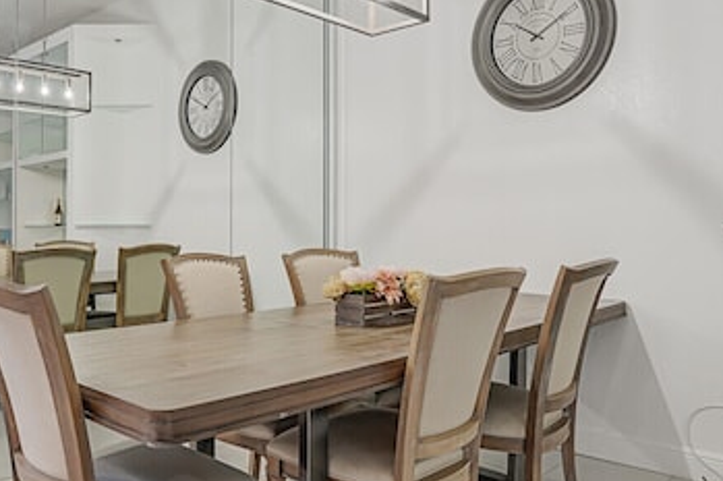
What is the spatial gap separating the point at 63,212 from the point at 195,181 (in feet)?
2.98

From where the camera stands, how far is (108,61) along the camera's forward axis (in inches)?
124

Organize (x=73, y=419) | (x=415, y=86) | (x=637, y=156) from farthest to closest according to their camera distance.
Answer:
(x=415, y=86), (x=637, y=156), (x=73, y=419)

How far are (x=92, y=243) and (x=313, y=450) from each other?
1.80m

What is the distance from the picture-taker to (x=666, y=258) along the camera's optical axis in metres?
3.12

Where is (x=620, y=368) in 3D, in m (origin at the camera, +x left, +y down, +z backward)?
(-1.22, 0.61, -3.28)

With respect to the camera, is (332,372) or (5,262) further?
(5,262)

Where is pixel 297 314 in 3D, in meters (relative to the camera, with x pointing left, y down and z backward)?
(0.28, 0.31, -2.78)

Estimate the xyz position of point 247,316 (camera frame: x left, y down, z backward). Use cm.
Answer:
(48, 31, -265)

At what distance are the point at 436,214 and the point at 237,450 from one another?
170 cm

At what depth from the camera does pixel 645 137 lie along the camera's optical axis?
316cm

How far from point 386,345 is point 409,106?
222 centimetres

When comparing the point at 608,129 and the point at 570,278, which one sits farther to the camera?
the point at 608,129

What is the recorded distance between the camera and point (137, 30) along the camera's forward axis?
3.29 metres

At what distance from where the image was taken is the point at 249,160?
394 centimetres

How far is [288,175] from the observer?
4.13 metres

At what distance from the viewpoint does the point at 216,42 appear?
374cm

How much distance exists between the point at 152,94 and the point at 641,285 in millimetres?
2613

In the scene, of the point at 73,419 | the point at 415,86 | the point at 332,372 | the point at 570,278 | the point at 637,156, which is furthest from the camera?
the point at 415,86

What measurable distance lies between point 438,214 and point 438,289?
219 cm

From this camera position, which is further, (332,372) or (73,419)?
(332,372)

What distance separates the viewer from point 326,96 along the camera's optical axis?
4.29 meters

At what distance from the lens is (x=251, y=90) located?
3.91m
